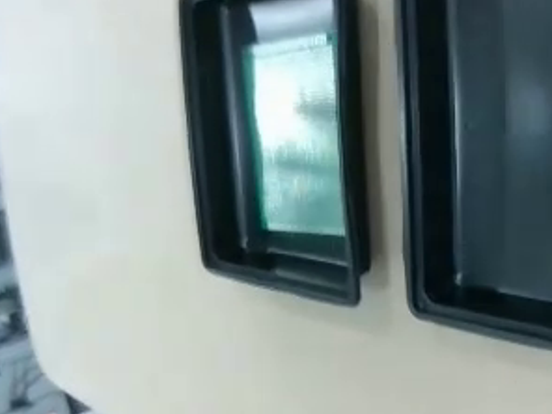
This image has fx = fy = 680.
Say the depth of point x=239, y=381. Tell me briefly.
Measured from the camera, point x=239, y=381 is 525 mm away.
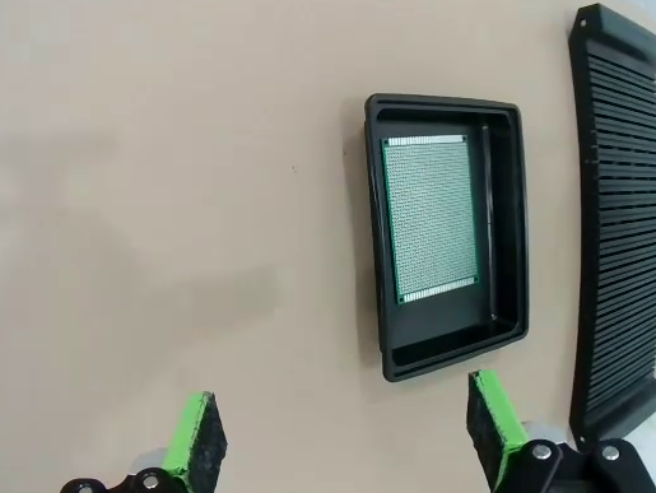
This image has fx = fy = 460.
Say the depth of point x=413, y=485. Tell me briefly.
Measured from the camera, point x=413, y=485 is 343 mm away.
